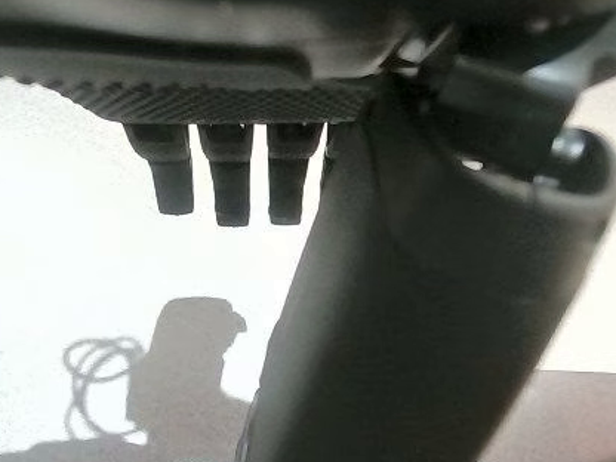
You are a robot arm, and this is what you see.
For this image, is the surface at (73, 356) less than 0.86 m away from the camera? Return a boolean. True
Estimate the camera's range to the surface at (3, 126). 0.569 m
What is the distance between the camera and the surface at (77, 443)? 0.484 m
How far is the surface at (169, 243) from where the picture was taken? 0.588 m
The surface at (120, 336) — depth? 0.532 m
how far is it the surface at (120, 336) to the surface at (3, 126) 0.301 m
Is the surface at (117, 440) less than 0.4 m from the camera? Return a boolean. False
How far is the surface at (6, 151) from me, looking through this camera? 0.559 m
